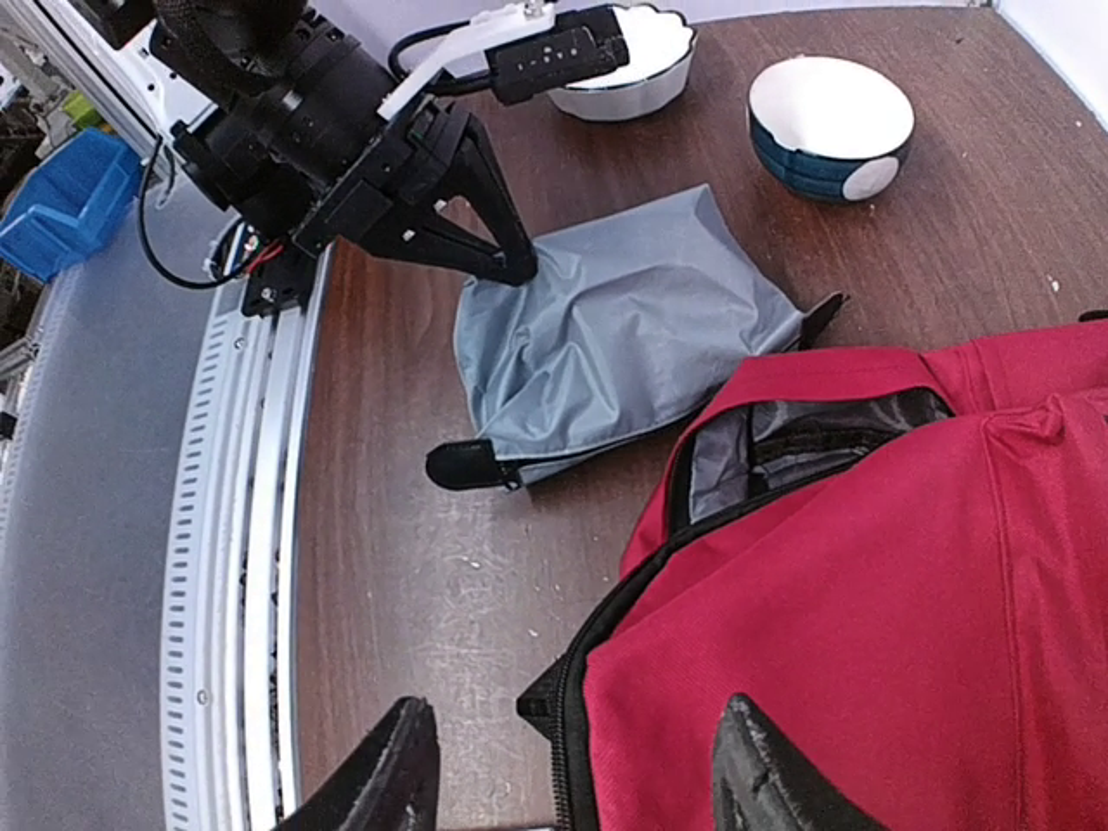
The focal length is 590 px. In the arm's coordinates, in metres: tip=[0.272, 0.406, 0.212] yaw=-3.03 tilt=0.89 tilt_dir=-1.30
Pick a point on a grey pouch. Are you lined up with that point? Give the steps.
Grey pouch: pixel (624, 329)
Going straight down, the gripper lands at: (628, 705)
Gap right in the image ≈ 0.002 m
Gap up in the image ≈ 0.167 m
Image right, in the arm's axes = (cos(yaw), sin(yaw)) = (cos(-3.03), sin(-3.03)) = (-0.994, -0.111)
Image up, in the arm's axes = (-sin(yaw), cos(yaw)) = (0.111, -0.994)
Move = gap right × image right + gap up × image up = 0.002 × (-0.994, -0.111) + 0.167 × (0.111, -0.994) = (0.017, -0.166) m
New position = tip + move = (0.272, 0.406) + (0.017, -0.166) = (0.289, 0.240) m
Length of the move = √(0.017² + (-0.166)²) = 0.167 m
Lined up (within 0.02 m)? 0.167 ≥ 0.02, so no
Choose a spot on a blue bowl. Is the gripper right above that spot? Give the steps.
Blue bowl: pixel (833, 120)
Going straight down, the gripper lands at: (628, 705)
Gap right in the image ≈ 0.165 m
Gap up in the image ≈ 0.351 m
Image right, in the arm's axes = (cos(yaw), sin(yaw)) = (cos(-3.03), sin(-3.03)) = (-0.994, -0.111)
Image up, in the arm's axes = (-sin(yaw), cos(yaw)) = (0.111, -0.994)
Move = gap right × image right + gap up × image up = 0.165 × (-0.994, -0.111) + 0.351 × (0.111, -0.994) = (-0.125, -0.367) m
New position = tip + move = (0.272, 0.406) + (-0.125, -0.367) = (0.147, 0.039) m
Length of the move = √((-0.125)² + (-0.367)²) = 0.388 m
Lined up (within 0.02 m)? 0.388 ≥ 0.02, so no
